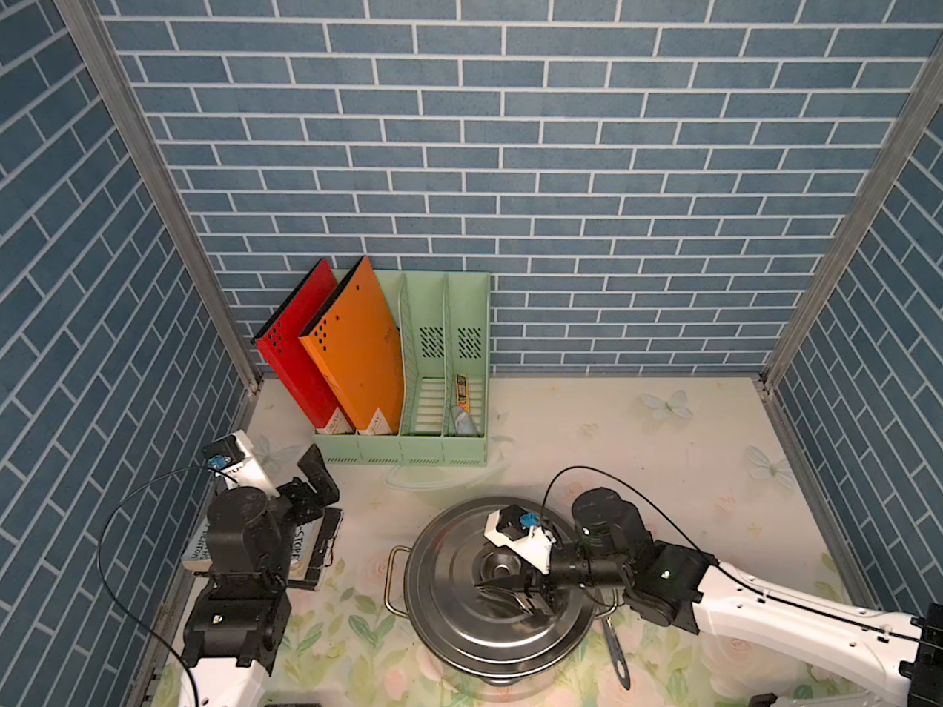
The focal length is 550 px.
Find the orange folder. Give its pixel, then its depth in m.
(351, 344), 0.917 m
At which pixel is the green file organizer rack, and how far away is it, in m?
(445, 392), 1.163 m
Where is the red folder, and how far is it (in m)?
(280, 343), 0.887 m
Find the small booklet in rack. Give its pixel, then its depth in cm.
(465, 425), 111.9 cm
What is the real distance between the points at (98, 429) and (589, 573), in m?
0.709
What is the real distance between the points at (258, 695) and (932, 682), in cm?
56.3
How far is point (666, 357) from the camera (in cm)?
123.5
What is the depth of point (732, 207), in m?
0.963
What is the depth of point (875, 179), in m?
0.907
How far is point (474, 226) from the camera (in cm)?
98.6
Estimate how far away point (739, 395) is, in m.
1.228
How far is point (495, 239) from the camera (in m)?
1.003
